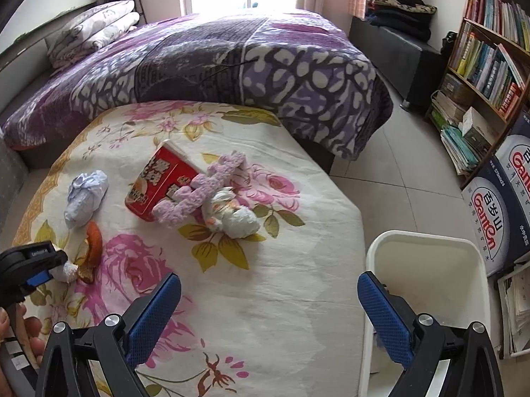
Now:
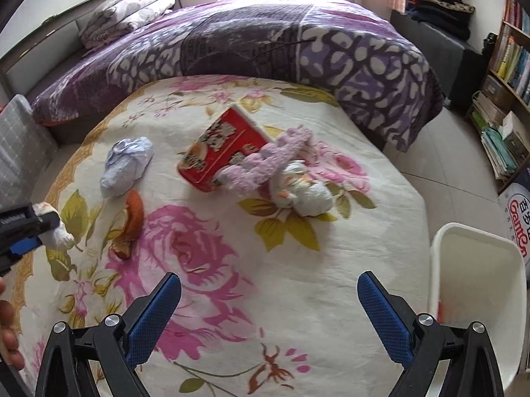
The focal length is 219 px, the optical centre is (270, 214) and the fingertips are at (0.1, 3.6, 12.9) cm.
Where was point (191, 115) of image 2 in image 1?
[140, 146]
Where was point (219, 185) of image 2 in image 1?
[155, 218]
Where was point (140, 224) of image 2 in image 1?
[99, 252]
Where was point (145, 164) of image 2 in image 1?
[101, 196]
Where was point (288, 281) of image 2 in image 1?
[222, 298]
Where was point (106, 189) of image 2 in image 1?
[69, 221]
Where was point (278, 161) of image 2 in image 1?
[206, 191]
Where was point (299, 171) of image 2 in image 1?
[226, 198]
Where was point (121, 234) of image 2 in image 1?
[84, 261]
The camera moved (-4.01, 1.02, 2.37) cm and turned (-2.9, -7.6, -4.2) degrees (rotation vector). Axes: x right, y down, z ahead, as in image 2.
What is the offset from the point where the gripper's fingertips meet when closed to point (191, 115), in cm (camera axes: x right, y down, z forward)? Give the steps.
In image 1: (140, 146)
Lens distortion: too large to triangulate
Estimated depth ≈ 28.6 cm
Right of the camera ≈ -11.8 cm
Down from the camera ≈ -14.8 cm
From the fingertips = (right, down, depth) − fingertips = (-11.8, -14.8, 28.6) − (0.1, 3.6, 12.9) = (-11.9, -18.4, 15.7) cm
Would the fingertips close on that exact spot? no
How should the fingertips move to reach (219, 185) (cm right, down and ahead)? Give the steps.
In image 1: (155, 218)
Lens distortion: too large to triangulate
Estimated depth ≈ 21.0 cm
Right of the camera = (x − centre x) × depth ÷ focal length = (219 − 270) × 21.0 ÷ 219 = -4.9 cm
Down from the camera = (y − centre y) × depth ÷ focal length = (185 − 214) × 21.0 ÷ 219 = -2.8 cm
From the fingertips = (right, down, depth) − fingertips = (-4.9, -2.8, 21.0) − (0.1, 3.6, 12.9) = (-5.0, -6.4, 8.1) cm
Would the fingertips close on that exact spot? no
